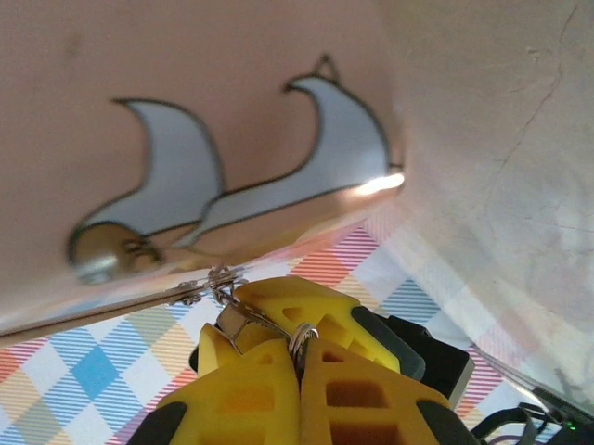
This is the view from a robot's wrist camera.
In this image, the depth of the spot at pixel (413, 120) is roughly 20cm.
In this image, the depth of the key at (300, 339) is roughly 9cm.
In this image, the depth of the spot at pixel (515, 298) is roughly 29cm.
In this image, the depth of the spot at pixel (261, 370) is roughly 7cm.
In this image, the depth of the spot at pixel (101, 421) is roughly 77cm.
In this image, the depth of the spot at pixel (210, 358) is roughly 11cm.
